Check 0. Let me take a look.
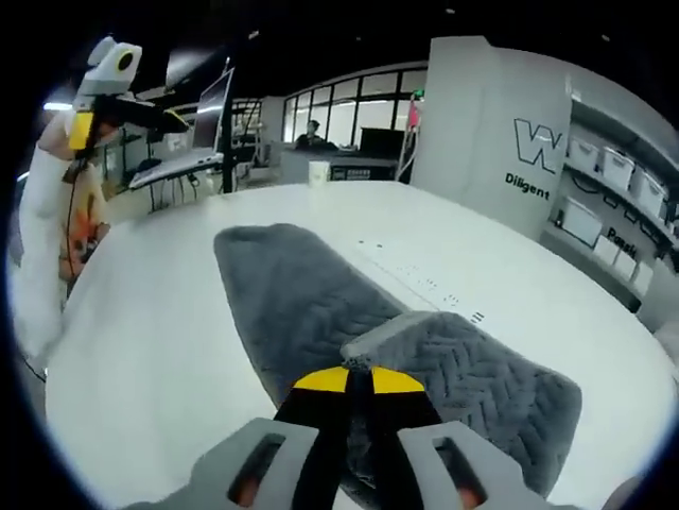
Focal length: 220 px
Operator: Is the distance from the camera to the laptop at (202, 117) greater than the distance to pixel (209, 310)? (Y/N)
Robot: Y
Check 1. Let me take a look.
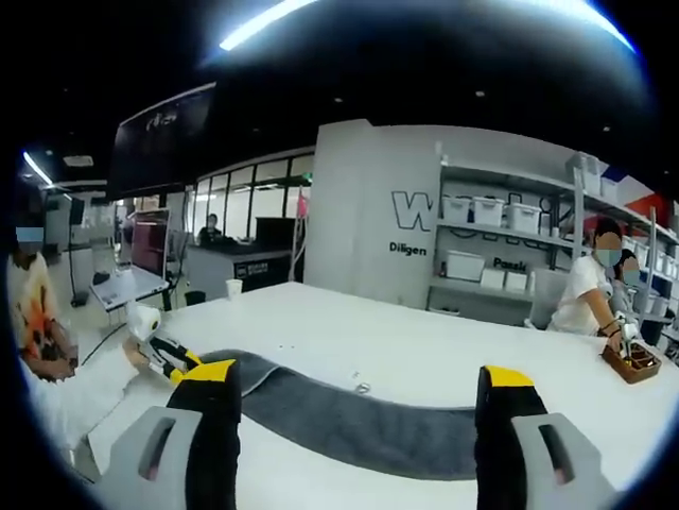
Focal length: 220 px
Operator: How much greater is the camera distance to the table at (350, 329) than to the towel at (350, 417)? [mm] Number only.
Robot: 413
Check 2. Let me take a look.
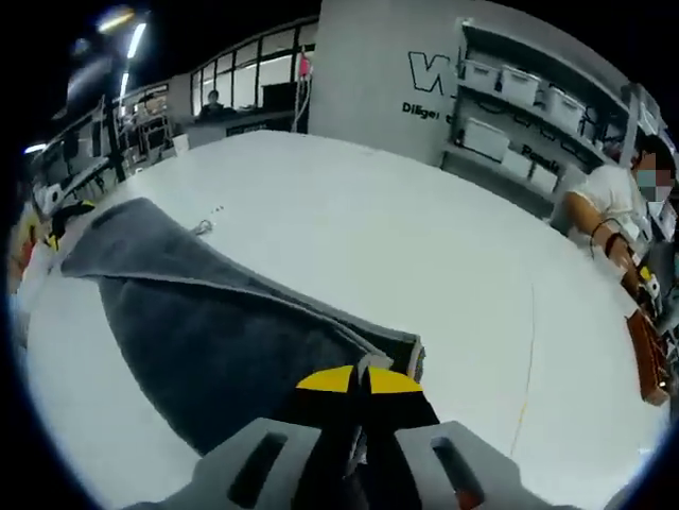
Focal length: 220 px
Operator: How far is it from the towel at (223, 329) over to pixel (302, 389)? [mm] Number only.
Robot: 110
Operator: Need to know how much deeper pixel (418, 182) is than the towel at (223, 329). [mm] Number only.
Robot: 357
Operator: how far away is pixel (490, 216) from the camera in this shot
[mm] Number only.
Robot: 435
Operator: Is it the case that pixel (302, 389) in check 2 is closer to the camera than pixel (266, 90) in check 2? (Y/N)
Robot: Y
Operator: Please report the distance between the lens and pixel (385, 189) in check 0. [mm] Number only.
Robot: 819
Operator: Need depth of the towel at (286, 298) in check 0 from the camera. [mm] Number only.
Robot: 233
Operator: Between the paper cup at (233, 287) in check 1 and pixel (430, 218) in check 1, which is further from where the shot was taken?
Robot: pixel (430, 218) in check 1
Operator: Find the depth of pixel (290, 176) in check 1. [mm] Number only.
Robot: 3793
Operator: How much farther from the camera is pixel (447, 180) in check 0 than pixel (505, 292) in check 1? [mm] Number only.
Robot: 596
